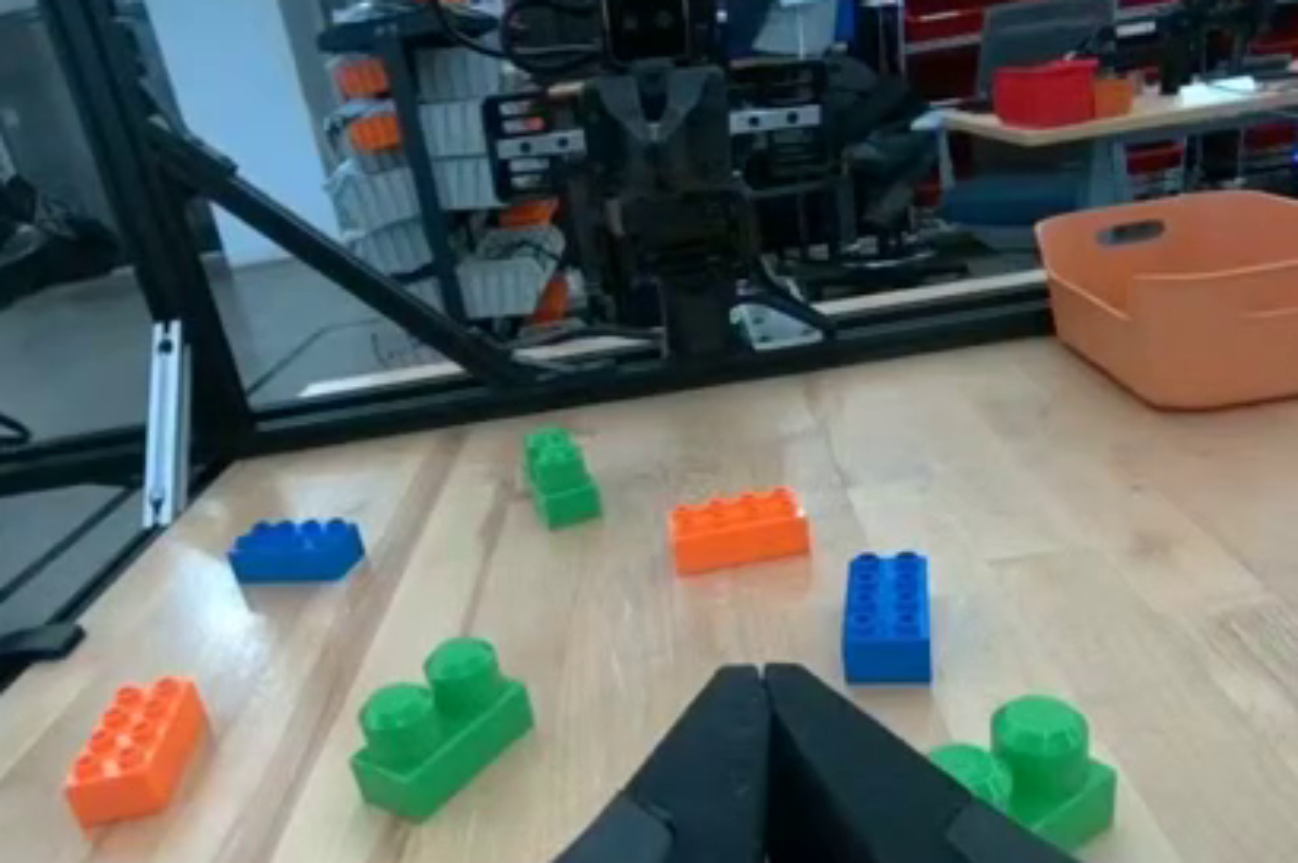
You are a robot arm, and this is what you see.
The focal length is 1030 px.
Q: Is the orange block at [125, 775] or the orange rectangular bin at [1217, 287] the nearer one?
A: the orange block
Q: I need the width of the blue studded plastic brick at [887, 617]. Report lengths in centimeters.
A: 3.0 centimetres
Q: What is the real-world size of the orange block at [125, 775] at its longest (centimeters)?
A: 6.1 centimetres
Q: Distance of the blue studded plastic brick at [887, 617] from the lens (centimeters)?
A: 38.6 centimetres
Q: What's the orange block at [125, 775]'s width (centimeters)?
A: 3.6 centimetres
